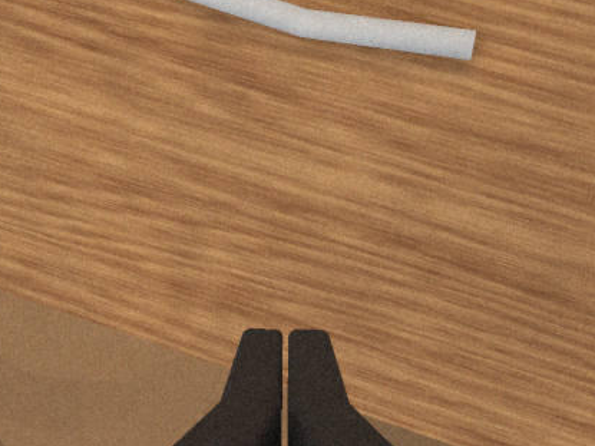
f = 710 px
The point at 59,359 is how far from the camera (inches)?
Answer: Depth: 9.9 inches.
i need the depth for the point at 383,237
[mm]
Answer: Roughly 200 millimetres from the viewpoint.
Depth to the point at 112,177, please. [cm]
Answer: It's roughly 21.3 centimetres from the lens.
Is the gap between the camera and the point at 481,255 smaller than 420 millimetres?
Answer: Yes.
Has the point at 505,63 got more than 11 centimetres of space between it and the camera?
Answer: Yes.
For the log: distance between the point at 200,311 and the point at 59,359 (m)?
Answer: About 0.063 metres.
